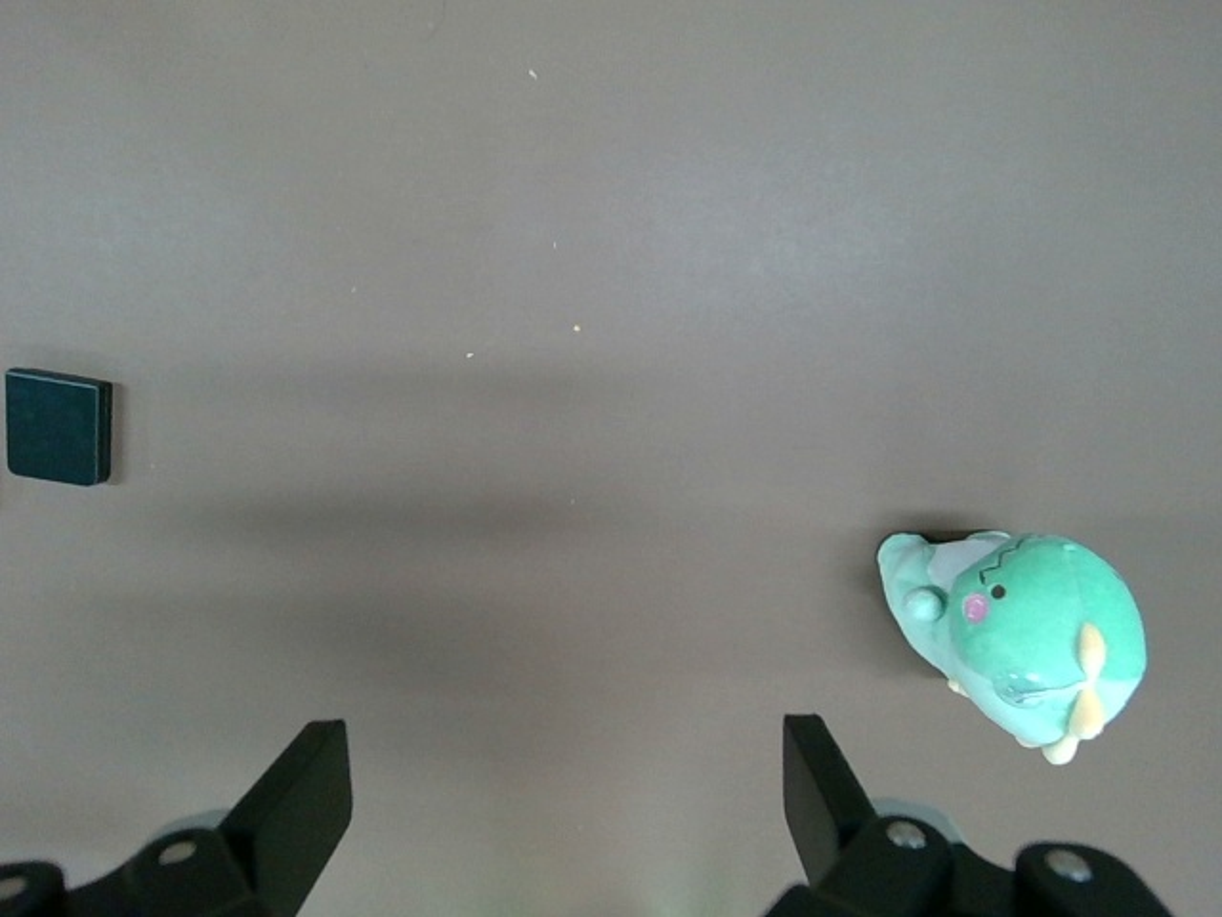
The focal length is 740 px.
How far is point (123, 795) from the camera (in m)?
0.656
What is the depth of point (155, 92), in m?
0.526
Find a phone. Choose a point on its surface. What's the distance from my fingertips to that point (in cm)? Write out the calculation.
Where the fingertips would meet: at (566, 730), depth: about 16.4 cm
Phone: at (58, 426), depth: about 56.6 cm
Ahead = object depth - fingertip depth = 56.6 - 16.4 = 40.2 cm
Right of the fingertips: about -42.0 cm
Down from the fingertips: about -8.6 cm
Straight-line distance = sqrt(ahead^2 + right^2 + down^2) = sqrt(40.2^2 + (-42.0)^2 + (-8.6)^2) = 58.8 cm
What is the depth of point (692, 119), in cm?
51.6
